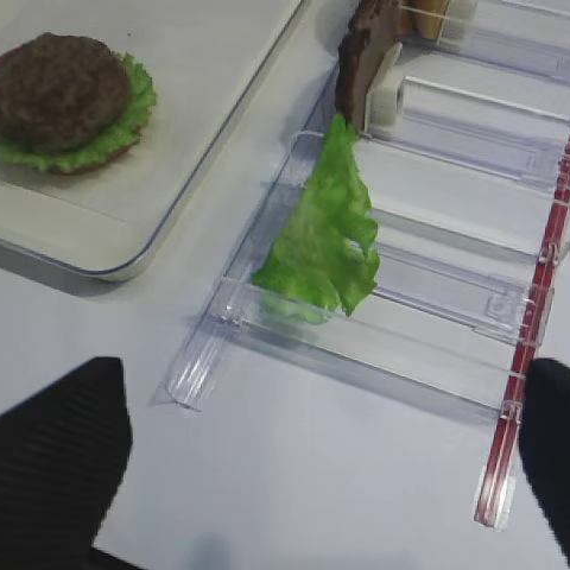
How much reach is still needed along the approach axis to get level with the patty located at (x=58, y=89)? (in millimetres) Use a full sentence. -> The forward offset of the patty located at (x=58, y=89) from the gripper's fingertips along the tool axis is 288 mm.
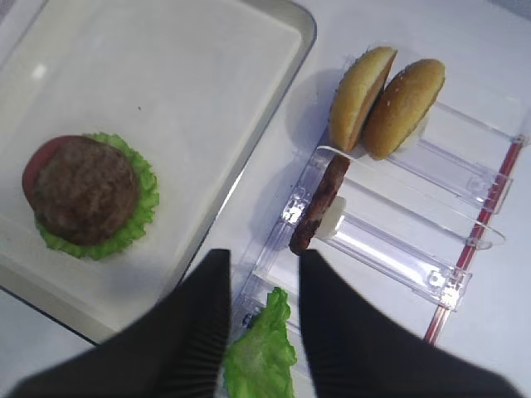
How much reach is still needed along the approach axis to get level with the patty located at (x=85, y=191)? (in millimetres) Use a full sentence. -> The forward offset of the patty located at (x=85, y=191) from the gripper's fingertips along the tool axis is 225 mm.
